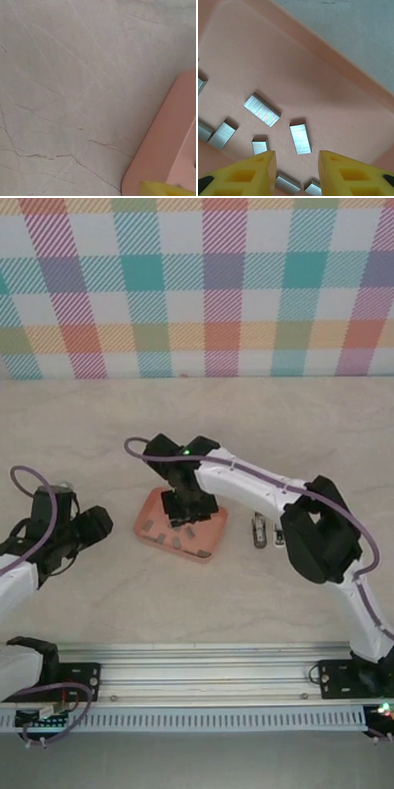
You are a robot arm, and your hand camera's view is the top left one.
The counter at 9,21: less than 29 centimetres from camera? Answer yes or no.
yes
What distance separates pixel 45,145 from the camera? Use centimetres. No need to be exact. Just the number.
17
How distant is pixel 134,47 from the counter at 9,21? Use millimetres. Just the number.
93
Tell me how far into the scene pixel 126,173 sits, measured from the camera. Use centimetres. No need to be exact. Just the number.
20
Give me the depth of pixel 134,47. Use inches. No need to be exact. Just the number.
8
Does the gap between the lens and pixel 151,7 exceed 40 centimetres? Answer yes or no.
no
